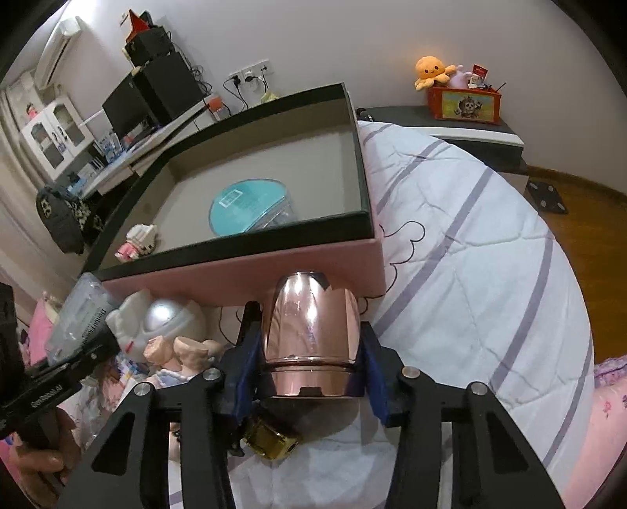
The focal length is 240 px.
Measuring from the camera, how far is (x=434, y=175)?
164mm

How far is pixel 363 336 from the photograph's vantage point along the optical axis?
0.101 metres

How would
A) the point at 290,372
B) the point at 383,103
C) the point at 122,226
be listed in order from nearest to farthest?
the point at 290,372
the point at 122,226
the point at 383,103

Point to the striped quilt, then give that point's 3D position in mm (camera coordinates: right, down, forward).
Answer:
(470, 243), at (100, -15, 124)

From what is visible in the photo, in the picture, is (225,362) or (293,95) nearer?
(225,362)

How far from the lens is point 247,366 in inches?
3.25

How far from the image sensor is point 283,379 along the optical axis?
8.3 centimetres

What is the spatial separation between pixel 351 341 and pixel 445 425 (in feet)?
0.204

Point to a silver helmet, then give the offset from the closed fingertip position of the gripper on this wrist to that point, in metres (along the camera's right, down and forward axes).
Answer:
(165,317), offset (-0.087, -0.007, -0.005)

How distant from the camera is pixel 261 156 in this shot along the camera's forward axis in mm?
265

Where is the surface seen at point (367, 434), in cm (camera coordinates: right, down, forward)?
(2.7, 7.5, 8.9)

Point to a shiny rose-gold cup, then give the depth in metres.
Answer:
(310, 329), 0.092 metres

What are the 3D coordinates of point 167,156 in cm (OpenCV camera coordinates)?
(-21.7, -17.2, 29.5)

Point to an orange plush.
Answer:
[431,71]

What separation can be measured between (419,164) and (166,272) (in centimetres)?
20.6

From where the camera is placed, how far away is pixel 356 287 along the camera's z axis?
12.3 centimetres

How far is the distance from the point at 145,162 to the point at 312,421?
49.58 inches

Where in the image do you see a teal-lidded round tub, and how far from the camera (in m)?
(247, 206), 0.145 m

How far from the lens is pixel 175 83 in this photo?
81.2 cm

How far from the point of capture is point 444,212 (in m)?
0.143

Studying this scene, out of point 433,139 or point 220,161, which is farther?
point 220,161

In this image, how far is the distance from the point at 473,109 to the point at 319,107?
0.940 meters
